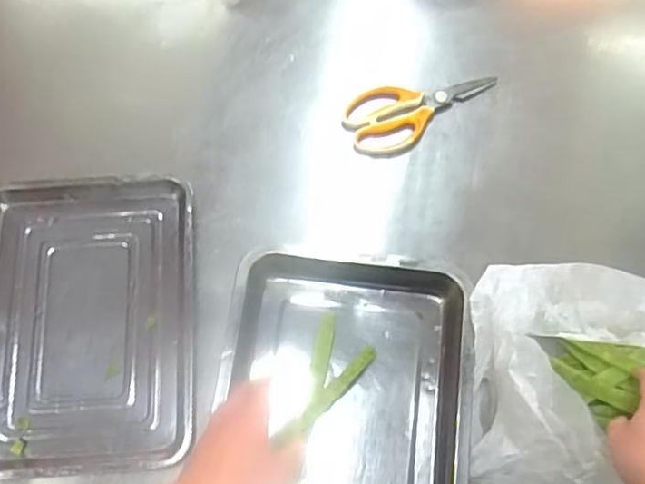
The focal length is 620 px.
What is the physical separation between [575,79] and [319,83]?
1.122 ft

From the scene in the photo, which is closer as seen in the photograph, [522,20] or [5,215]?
[5,215]

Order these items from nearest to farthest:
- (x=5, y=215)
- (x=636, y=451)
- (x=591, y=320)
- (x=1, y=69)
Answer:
1. (x=636, y=451)
2. (x=591, y=320)
3. (x=5, y=215)
4. (x=1, y=69)

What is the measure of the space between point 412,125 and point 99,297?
43.7 cm

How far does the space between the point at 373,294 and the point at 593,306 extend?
24.1 cm

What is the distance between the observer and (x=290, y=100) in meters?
0.83

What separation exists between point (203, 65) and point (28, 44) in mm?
231

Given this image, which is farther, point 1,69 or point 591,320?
point 1,69

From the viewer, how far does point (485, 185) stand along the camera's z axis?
787 mm

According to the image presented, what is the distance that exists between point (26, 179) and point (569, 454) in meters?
0.69

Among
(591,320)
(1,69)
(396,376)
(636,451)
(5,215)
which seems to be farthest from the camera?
(1,69)

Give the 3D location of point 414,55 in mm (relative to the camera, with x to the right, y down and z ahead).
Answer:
(123, -245, 851)

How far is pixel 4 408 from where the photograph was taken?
0.68m

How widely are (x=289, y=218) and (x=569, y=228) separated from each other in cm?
35.1

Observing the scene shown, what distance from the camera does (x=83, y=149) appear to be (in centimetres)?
80.9

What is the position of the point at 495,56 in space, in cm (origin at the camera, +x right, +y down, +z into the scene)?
(23.6, -24.7, 86.1)

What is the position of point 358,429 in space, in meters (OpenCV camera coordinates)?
(0.041, 0.210, 0.674)

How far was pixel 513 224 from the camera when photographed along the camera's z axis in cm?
73.9

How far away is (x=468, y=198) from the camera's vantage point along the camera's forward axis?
2.519 ft

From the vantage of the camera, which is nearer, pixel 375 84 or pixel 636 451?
pixel 636 451

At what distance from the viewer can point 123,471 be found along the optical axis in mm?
632

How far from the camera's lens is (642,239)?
0.76 m

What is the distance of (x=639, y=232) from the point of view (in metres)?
0.76
